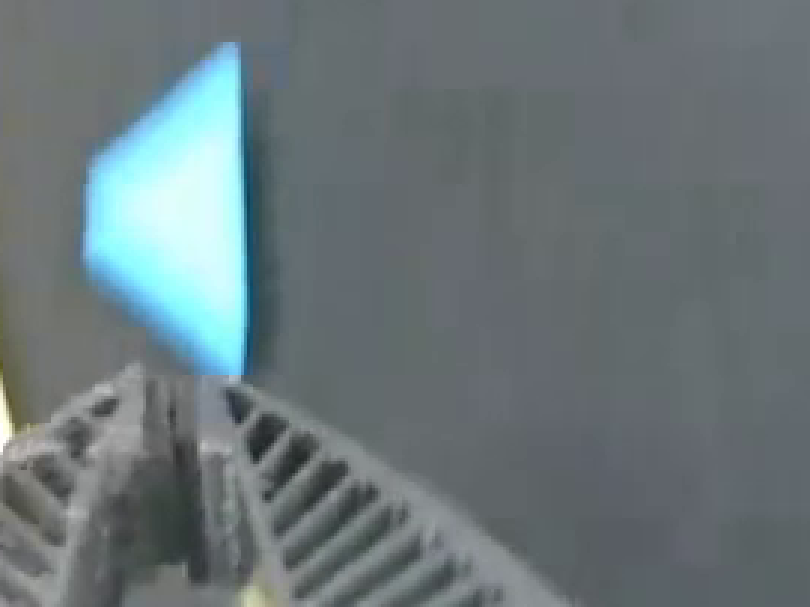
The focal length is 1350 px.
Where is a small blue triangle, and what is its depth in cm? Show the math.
Location: (165, 194)
Opposite edges: (86, 212), (244, 208)
Span in pixels = √((244 − 86)² + (212 − 208)²) = 158 px
Physical span ≈ 2.6 cm
Depth = focal length × physical span / span in pixels = 1350 × 2.6 / 158 = 22.2 cm
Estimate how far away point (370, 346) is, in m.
0.206
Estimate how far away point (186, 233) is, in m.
0.206
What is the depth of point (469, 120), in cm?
23.0
